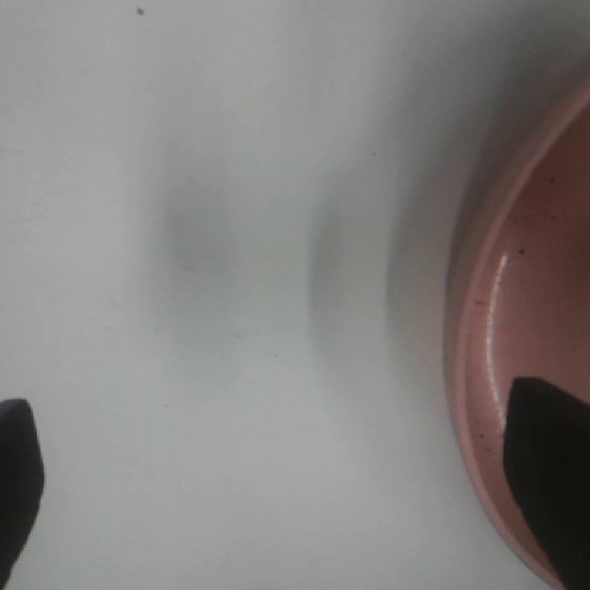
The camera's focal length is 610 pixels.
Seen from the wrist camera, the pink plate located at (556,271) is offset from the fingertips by 3.6 in right.
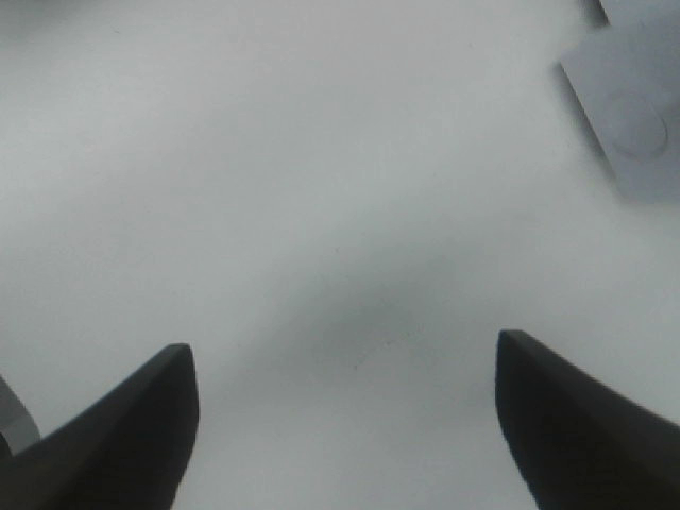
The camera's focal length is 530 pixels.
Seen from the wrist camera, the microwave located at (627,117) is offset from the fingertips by 5.1 in right.
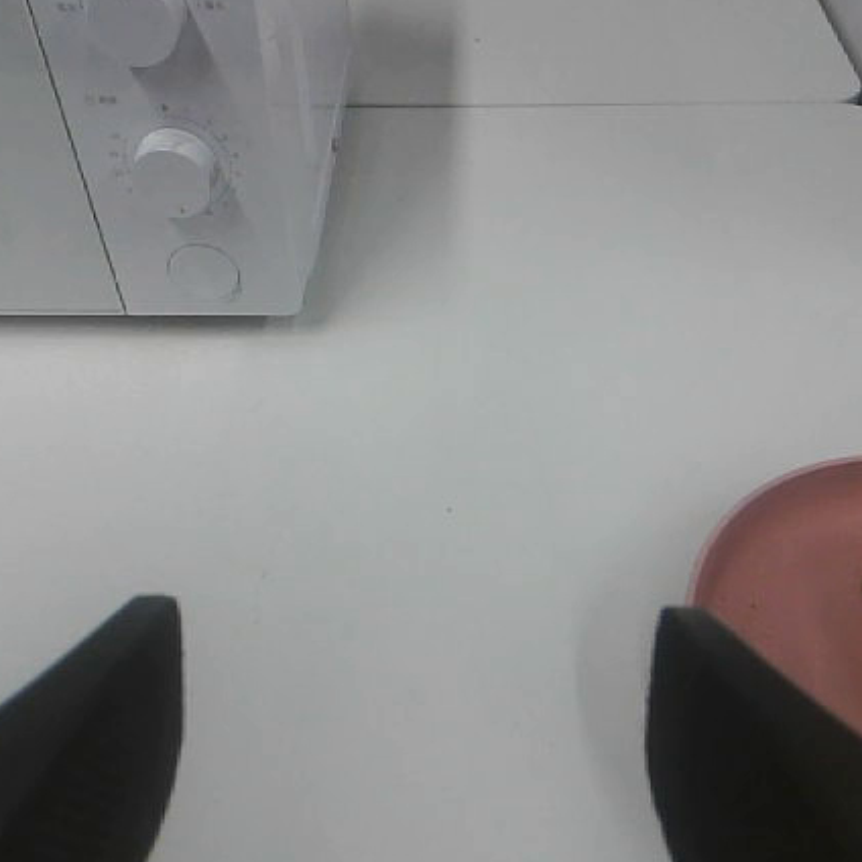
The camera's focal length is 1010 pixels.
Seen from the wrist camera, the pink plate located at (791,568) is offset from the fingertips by 5.8 in right.
